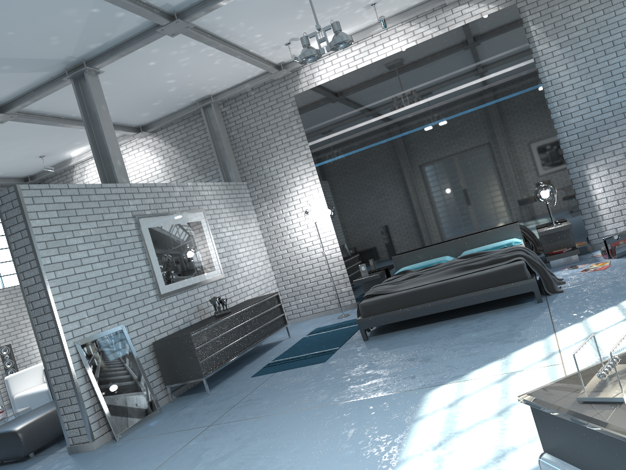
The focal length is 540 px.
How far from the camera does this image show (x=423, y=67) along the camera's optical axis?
25.5ft

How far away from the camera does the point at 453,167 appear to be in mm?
7763

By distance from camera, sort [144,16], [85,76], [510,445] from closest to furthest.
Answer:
[510,445] → [144,16] → [85,76]

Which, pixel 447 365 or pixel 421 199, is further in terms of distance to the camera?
pixel 421 199

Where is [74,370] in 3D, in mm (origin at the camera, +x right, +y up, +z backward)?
(-2169, -1230, -4925)

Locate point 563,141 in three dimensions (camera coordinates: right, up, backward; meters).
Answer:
(3.40, 1.28, -7.37)

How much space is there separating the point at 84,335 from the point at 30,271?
0.77 metres

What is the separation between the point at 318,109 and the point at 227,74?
146cm

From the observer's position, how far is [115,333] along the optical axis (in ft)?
18.0

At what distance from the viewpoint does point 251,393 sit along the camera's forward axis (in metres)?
5.21

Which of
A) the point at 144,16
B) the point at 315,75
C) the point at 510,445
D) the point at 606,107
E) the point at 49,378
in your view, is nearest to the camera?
the point at 510,445

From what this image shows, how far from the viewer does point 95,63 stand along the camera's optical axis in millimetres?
6296

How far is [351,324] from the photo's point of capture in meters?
7.29

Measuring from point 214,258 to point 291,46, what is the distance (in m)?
3.23

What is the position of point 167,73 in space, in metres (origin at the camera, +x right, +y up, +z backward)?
(-2.00, 2.21, -7.43)

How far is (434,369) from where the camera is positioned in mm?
4238

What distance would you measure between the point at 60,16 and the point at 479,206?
5.66m

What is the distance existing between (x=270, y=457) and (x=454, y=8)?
6.68m

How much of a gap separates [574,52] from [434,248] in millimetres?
3205

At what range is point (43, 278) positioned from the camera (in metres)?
4.90

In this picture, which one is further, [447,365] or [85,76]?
[85,76]

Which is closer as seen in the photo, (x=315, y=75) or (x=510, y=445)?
(x=510, y=445)

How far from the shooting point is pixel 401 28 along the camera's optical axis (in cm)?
798
